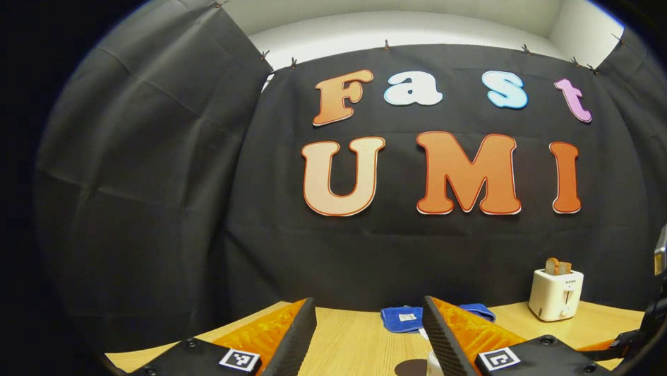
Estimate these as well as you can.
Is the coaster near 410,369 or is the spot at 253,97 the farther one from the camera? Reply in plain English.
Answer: My answer is the spot at 253,97.
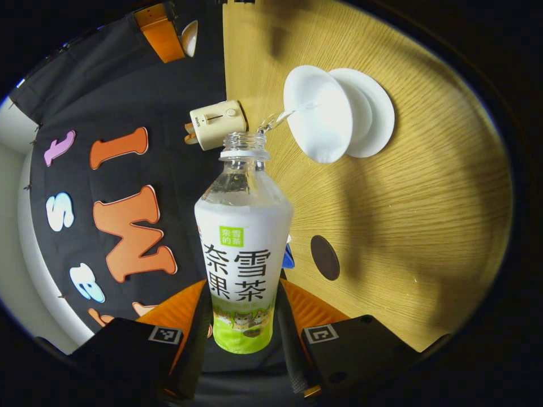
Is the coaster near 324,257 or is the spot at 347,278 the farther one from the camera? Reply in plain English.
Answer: My answer is the coaster near 324,257.
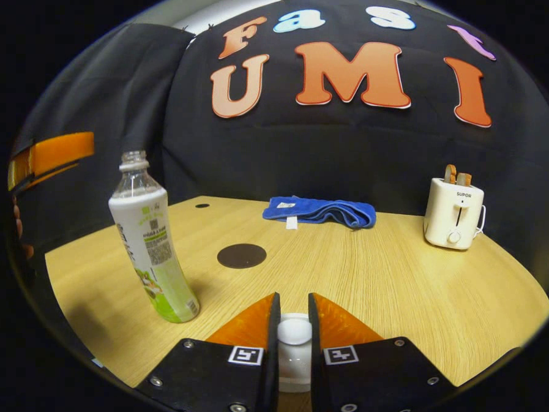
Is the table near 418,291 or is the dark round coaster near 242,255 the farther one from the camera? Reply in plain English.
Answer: My answer is the dark round coaster.
